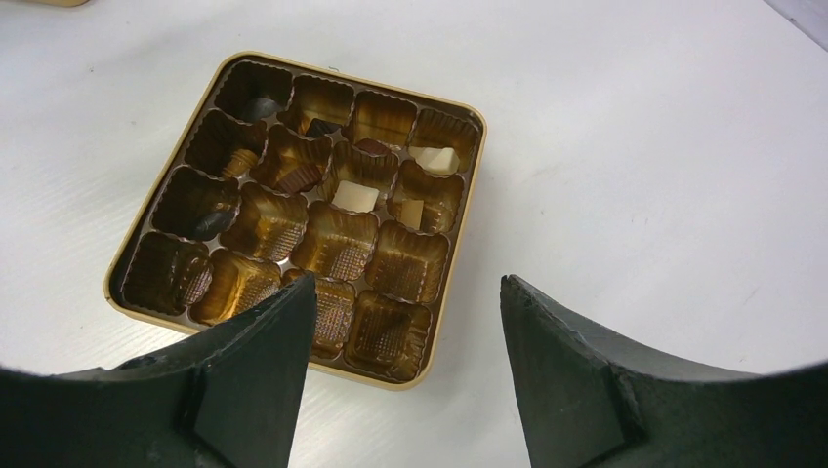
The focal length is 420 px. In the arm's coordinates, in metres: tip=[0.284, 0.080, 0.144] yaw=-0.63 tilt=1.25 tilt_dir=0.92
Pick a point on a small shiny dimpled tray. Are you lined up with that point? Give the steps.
Small shiny dimpled tray: at (314, 182)
Going straight down, the gripper lands at: (394, 333)
Error right in the image ≈ -0.053 m
Error up in the image ≈ 0.091 m
Image right, in the arm's axes = (cos(yaw), sin(yaw)) = (cos(-0.63), sin(-0.63)) = (0.808, -0.589)
Image up, in the arm's axes = (-sin(yaw), cos(yaw)) = (0.589, 0.808)
Move = error right × image right + error up × image up = -0.053 × (0.808, -0.589) + 0.091 × (0.589, 0.808) = (0.011, 0.105) m
New position = tip + move = (0.284, 0.080) + (0.011, 0.105) = (0.295, 0.185) m
Length of the move = √(0.011² + 0.105²) = 0.106 m
Lined up (within 0.02 m)? 0.106 ≥ 0.02, so no
